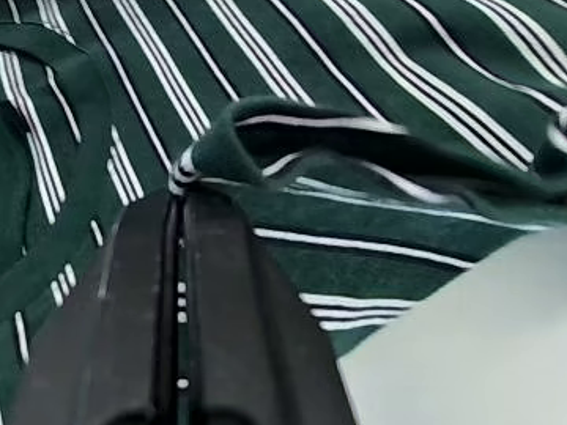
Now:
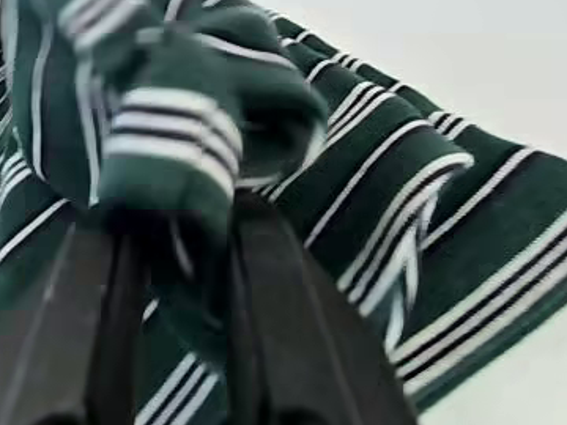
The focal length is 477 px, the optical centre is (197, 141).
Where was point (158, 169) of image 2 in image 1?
moved
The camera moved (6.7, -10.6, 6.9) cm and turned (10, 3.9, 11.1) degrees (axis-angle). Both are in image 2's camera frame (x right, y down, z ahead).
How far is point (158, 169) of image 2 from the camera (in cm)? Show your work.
In image 1: it moved, so can't triangulate
Depth by eye ≈ 7.5 cm
